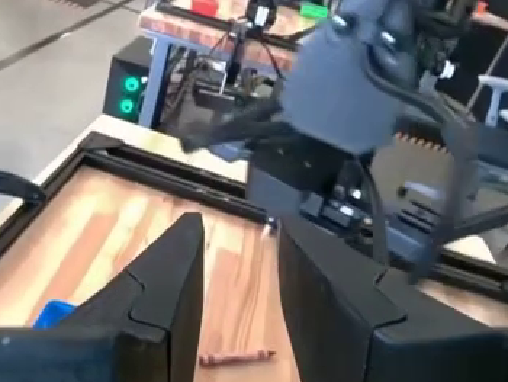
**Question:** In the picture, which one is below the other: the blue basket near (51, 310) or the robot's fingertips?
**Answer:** the blue basket near (51, 310)

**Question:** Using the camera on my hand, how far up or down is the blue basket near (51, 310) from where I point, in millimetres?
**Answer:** 233mm down

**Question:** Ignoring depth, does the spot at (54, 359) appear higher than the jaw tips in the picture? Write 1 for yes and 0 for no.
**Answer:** 0

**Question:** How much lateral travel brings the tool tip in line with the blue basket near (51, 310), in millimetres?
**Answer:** 153mm left

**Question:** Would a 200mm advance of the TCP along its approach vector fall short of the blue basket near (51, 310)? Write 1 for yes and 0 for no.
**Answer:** 1

